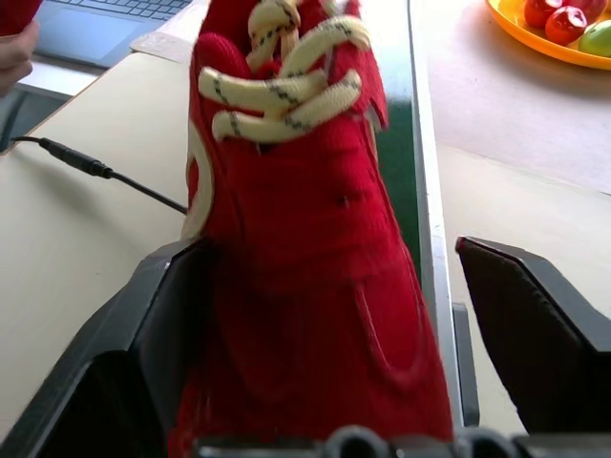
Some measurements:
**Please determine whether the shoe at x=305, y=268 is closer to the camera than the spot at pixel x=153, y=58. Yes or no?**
Yes

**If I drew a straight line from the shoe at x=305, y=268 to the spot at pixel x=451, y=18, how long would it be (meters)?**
0.373 m

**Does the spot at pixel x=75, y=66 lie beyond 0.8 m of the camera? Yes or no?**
No

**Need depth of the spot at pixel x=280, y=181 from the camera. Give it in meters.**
0.086 m

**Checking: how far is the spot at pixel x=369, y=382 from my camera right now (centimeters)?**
7.8 cm

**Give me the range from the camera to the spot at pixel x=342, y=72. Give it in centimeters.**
8.3 cm

